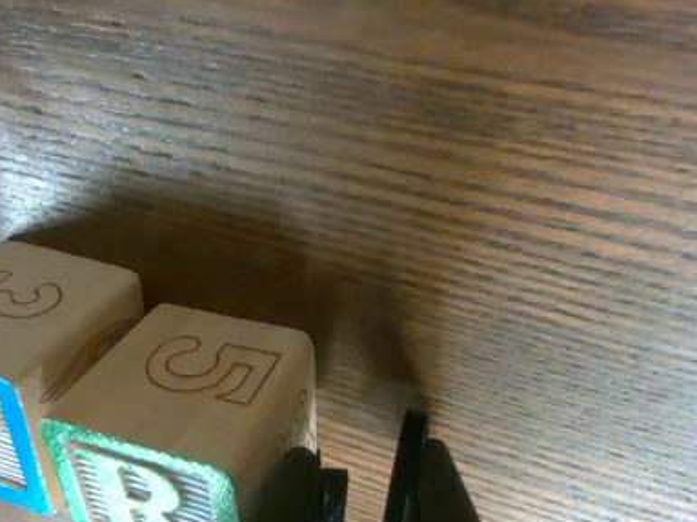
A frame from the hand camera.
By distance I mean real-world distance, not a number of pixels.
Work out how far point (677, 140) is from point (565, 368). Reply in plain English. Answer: Measured in 3D, the distance from point (677, 140) to point (565, 368) is 0.036 metres.
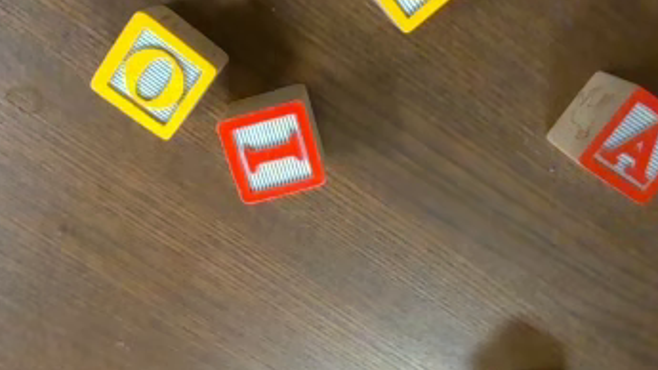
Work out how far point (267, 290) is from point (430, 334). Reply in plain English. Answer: Measured in 3D, the distance from point (267, 290) to point (430, 334) is 0.072 metres.
